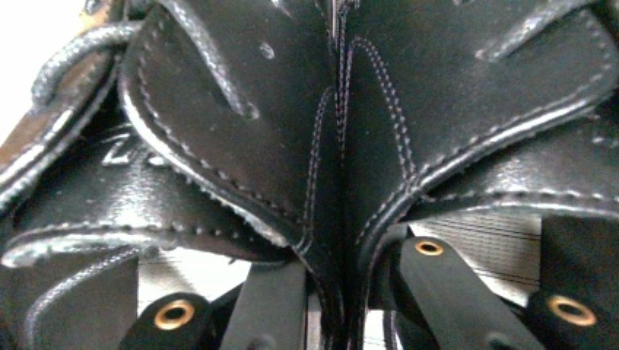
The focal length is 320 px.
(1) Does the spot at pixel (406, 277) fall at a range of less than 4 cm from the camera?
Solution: Nope.
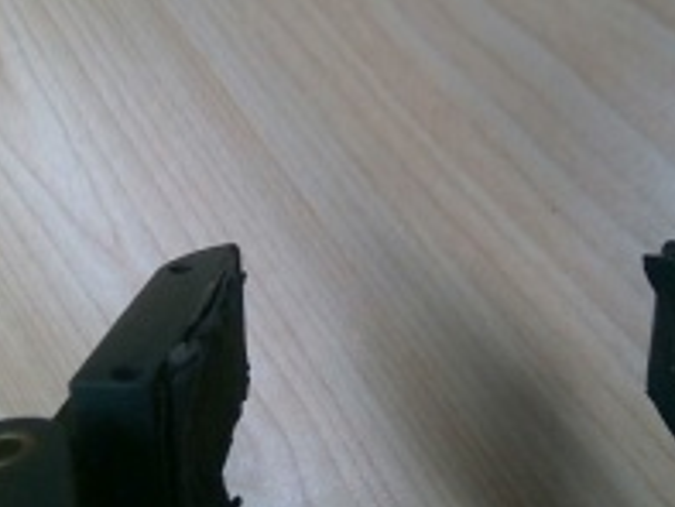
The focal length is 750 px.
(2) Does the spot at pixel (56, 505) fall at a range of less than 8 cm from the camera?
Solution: Yep.
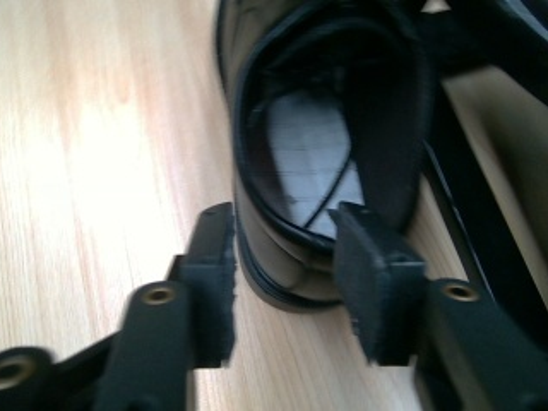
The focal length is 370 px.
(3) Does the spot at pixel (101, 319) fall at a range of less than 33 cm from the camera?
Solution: Yep.
